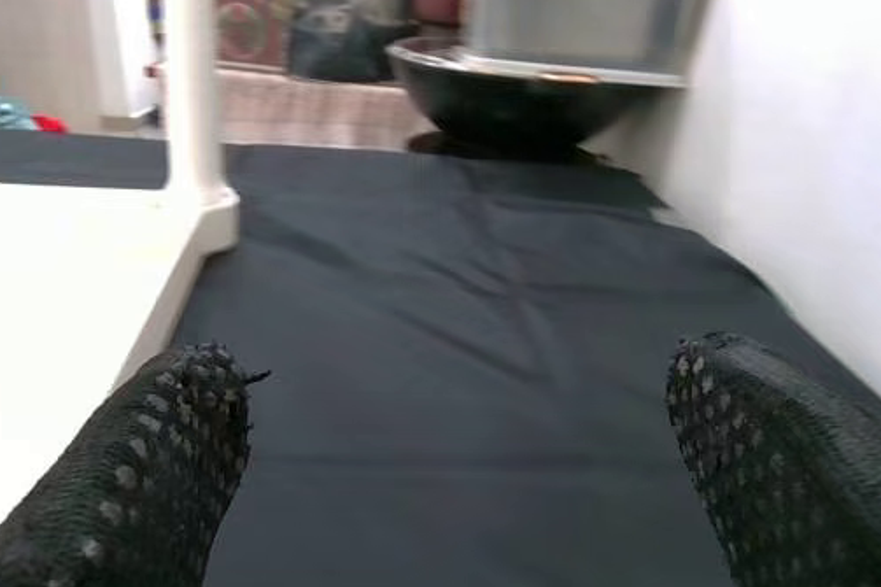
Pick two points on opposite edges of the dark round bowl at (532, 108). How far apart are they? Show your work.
Real span ≈ 27.4 cm
Edge pixels: (398, 77), (608, 127)
Span in the image = √((608 - 398)² + (127 - 77)²) = 216 px
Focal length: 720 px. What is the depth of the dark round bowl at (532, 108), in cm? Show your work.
Distance = focal length × real span / span in the image = 720 × 27.4 / 216 = 91.3 cm
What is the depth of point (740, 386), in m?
0.082
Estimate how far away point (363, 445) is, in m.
0.339
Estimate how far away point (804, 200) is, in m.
0.562
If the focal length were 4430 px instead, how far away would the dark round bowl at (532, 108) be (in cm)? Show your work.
Distance = focal length × real span / span in the image = 4430 × 27.4 / 216 = 562.0 cm
